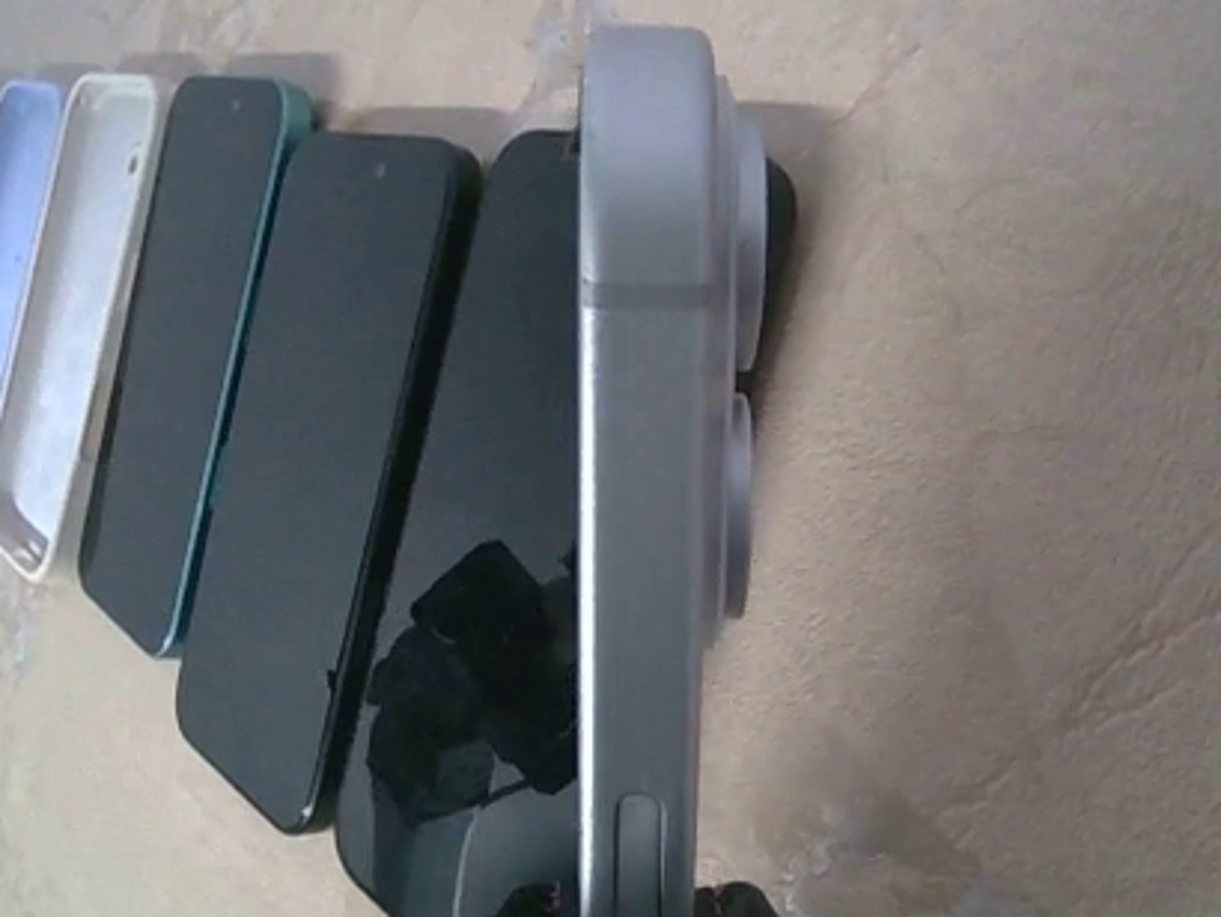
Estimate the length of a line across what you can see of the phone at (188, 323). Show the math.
True size ≈ 14.4 cm
Edges: (115, 620), (249, 79)
Apparent size = sqrt((249 - 115)^2 + (620 - 79)^2) = 557 px
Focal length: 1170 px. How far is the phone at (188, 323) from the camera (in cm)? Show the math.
Depth = focal length * true size / apparent size = 1170 * 14.4 / 557 = 30.2 cm
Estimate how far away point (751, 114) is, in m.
0.186
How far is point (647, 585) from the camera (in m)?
0.073
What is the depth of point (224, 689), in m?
0.268
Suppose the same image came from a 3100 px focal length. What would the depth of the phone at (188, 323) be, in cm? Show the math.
Depth = focal length * true size / apparent size = 3100 * 14.4 / 557 = 80.1 cm
